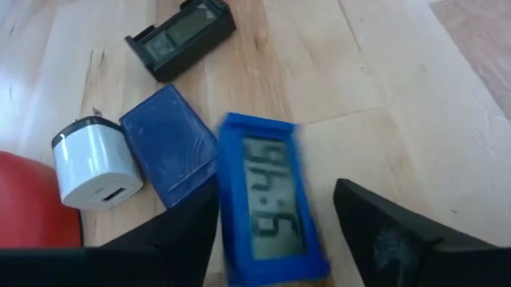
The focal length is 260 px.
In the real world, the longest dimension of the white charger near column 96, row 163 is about 0.044 meters.
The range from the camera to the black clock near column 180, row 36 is 0.154 meters.
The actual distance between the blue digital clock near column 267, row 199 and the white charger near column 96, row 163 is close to 0.075 meters.
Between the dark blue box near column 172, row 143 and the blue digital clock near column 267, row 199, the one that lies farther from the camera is the dark blue box.
